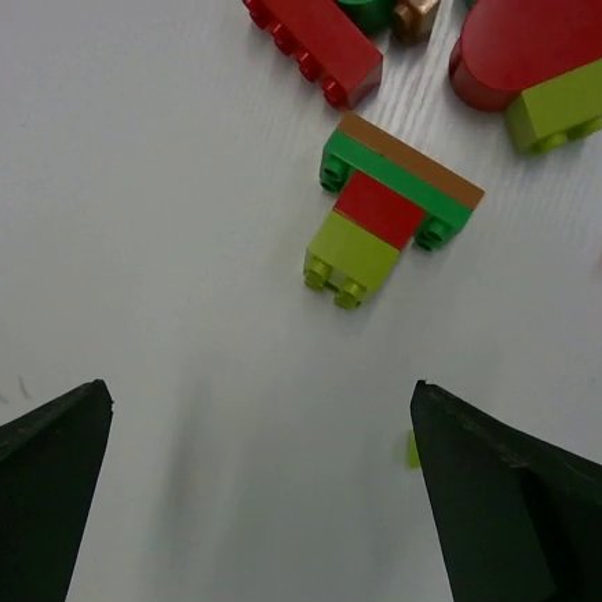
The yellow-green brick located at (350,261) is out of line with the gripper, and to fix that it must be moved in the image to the left.
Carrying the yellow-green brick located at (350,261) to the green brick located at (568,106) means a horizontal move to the right in the frame.
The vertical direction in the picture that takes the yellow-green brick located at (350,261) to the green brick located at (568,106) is up.
